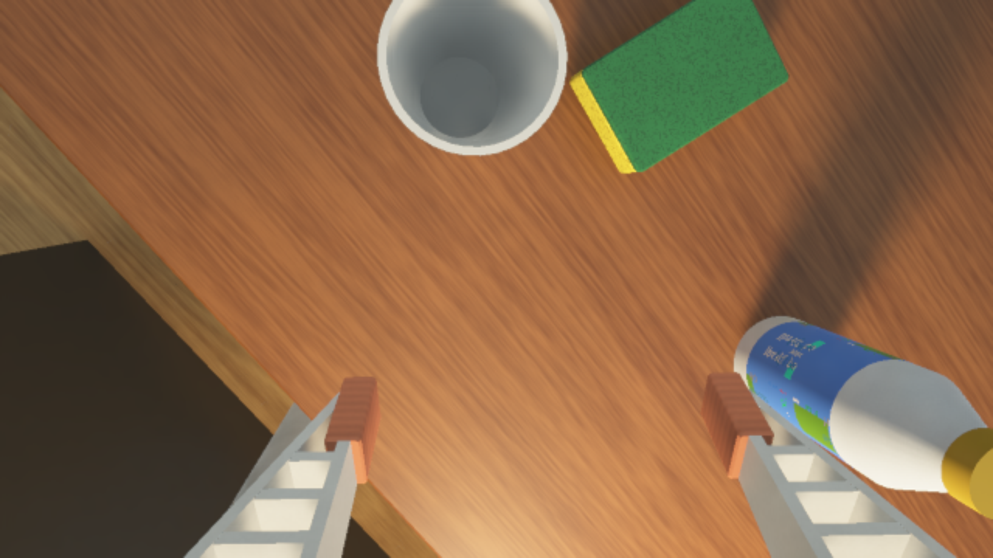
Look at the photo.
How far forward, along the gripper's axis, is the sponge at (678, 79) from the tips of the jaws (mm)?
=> ~217 mm
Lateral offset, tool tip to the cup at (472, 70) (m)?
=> left by 0.019 m
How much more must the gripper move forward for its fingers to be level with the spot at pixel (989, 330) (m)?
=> ~0.219 m
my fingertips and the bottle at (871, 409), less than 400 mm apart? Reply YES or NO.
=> YES
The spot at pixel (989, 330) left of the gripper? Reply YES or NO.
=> NO
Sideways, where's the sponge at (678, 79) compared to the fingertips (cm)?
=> right by 8.3 cm
